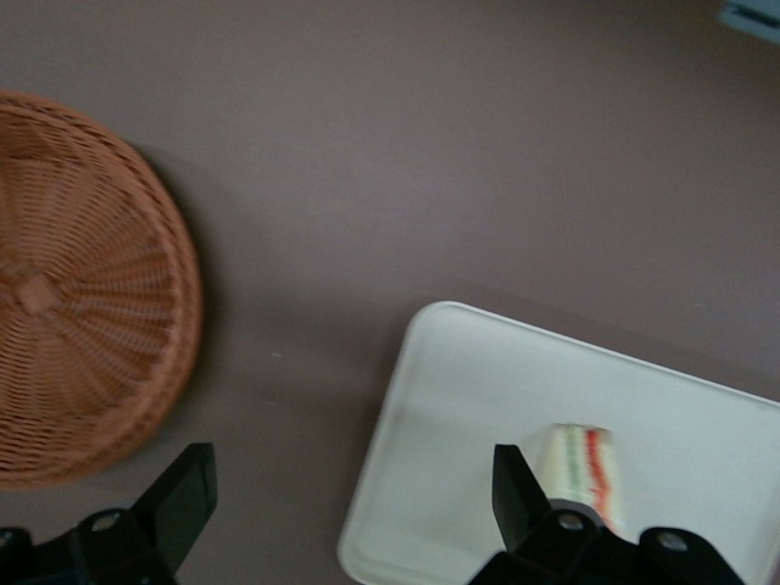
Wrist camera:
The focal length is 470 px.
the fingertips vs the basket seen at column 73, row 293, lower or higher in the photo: lower
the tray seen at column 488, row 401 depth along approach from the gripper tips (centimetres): 23.8
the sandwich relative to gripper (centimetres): right 16.9, down 12.4, forward 20.4
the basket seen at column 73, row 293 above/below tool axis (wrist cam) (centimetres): up 2.0
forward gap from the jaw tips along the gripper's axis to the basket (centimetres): 22.6
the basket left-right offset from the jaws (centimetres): left 24.7
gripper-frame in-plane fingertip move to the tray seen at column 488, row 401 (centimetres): right 9.6, down 7.7
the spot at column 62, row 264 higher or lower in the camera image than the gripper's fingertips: higher
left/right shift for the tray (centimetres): right 9.6
